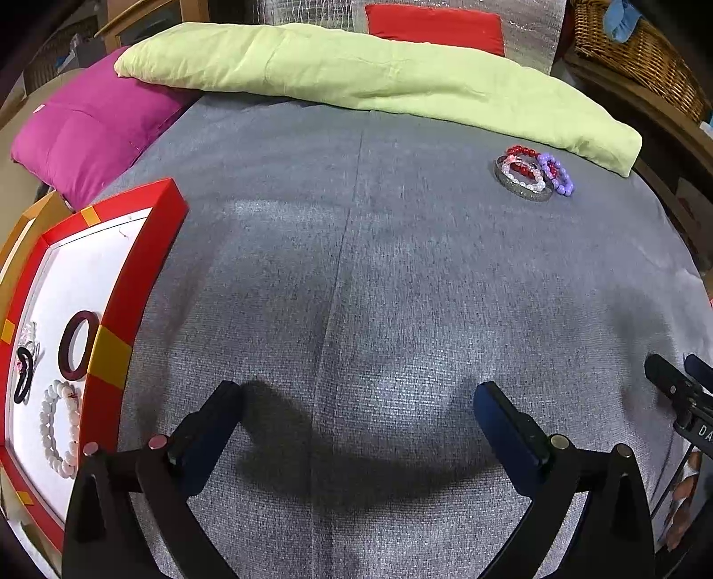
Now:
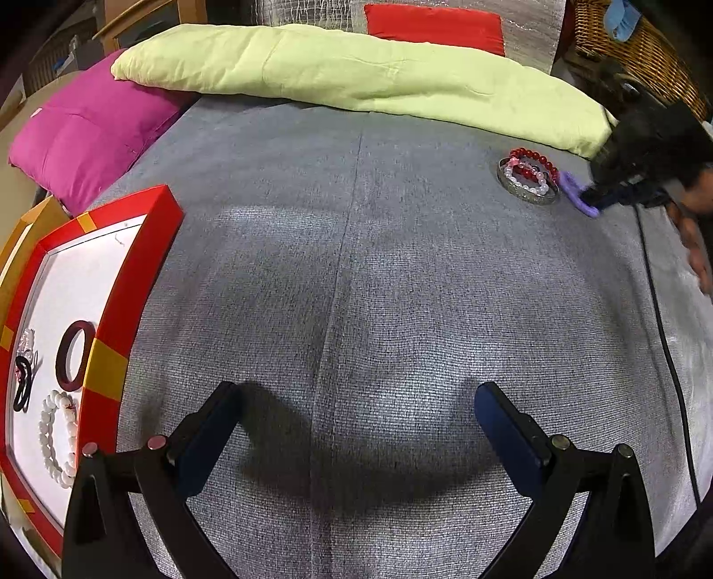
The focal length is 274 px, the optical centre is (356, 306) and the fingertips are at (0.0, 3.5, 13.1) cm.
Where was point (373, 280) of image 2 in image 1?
[373, 271]
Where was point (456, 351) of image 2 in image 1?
[455, 338]
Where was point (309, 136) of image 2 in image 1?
[310, 134]
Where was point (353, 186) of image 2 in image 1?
[354, 182]
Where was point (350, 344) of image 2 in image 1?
[351, 330]
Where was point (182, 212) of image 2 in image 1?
[186, 206]
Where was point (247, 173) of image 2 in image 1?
[250, 169]
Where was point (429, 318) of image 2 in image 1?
[427, 307]
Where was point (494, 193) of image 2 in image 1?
[492, 190]
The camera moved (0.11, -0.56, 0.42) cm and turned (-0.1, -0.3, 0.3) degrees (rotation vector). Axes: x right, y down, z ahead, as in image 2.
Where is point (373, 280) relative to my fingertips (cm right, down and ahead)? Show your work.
In image 1: (373, 271)
Lens distortion: too large to triangulate
Depth by eye ≈ 14.1 cm
Right of the camera = (x − centre x) × depth / focal length = (373 − 356) × 14.1 / 274 = 0.9 cm
Down from the camera = (y − centre y) × depth / focal length = (280 − 306) × 14.1 / 274 = -1.3 cm
Offset = (right, down, depth) − fingertips = (0.9, -1.3, 14.1) − (0.0, 3.5, 13.1) = (0.9, -4.8, 1.0) cm
Between the fingers? no
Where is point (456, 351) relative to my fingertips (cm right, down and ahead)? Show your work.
In image 1: (455, 338)
Lens distortion: too large to triangulate
Depth by eye ≈ 11.8 cm
Right of the camera ≈ 4.6 cm
Down from the camera ≈ 2.1 cm
Offset = (right, down, depth) − fingertips = (4.6, 2.1, 11.8) − (0.0, 3.5, 13.1) = (4.6, -1.4, -1.3) cm
Between the fingers? maybe
